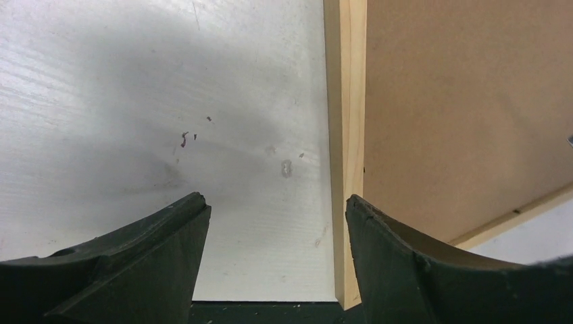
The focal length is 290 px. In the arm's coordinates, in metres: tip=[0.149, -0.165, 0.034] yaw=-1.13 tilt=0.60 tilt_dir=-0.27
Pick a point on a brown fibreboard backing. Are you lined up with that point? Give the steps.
Brown fibreboard backing: at (468, 151)
Going straight down, the gripper lands at: (256, 174)
Offset right in the picture ~ 0.177 m
Offset up in the picture ~ -0.009 m, after correcting for the viewing angle (in raw pixels, the point is above the landing spot)
Picture right, in the arm's axes = (cos(yaw), sin(yaw)) = (cos(-1.13), sin(-1.13)) = (0.427, -0.904)
Picture up, in the arm's axes = (-sin(yaw), cos(yaw)) = (0.904, 0.427)
Move = offset right * picture right + offset up * picture up = 0.177 * (0.427, -0.904) + (-0.009) * (0.904, 0.427) = (0.067, -0.164) m
Target = tip + move = (0.149, -0.165) + (0.067, -0.164) = (0.216, -0.329) m
Length of the move = sqrt(0.067**2 + (-0.164)**2) = 0.177 m
Lined up (within 0.02 m)? 0.177 >= 0.02, so no
